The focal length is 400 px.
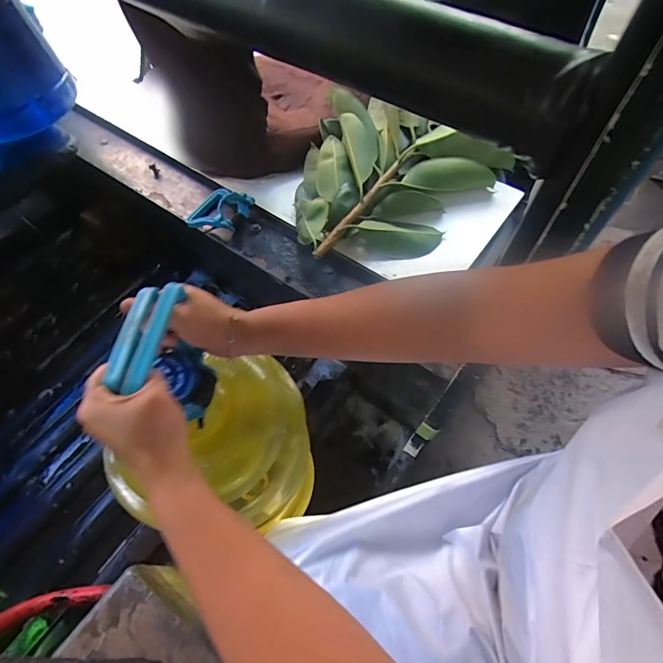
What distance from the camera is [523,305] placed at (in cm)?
30.9

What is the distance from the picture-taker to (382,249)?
0.83 metres

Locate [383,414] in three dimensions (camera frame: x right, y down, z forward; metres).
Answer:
(0.138, 0.222, 1.077)

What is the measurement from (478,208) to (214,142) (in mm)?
612

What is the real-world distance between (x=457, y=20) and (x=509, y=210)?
0.63m

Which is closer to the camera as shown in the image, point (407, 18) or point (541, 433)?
point (407, 18)

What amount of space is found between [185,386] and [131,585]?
29.8cm

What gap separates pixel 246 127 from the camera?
33.49 inches

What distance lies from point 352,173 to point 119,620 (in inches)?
32.85

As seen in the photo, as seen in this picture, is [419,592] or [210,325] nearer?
[210,325]

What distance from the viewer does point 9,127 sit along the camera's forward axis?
880 mm

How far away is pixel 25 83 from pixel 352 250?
78.3 centimetres

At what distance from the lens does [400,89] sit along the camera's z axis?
45.2cm

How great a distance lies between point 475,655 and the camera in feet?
1.24

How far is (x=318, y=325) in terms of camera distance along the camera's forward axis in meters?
0.40

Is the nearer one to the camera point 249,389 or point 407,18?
point 407,18

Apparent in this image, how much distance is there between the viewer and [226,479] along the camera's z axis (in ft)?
1.60

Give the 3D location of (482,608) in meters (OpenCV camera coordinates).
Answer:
(0.154, 0.282, 0.410)

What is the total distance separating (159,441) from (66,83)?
986mm

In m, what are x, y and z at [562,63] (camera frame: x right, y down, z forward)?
(0.208, -0.242, 0.364)

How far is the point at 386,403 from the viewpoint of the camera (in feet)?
3.29

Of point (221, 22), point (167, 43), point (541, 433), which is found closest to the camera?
point (221, 22)

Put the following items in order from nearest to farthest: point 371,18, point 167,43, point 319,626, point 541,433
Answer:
point 319,626 < point 371,18 < point 167,43 < point 541,433
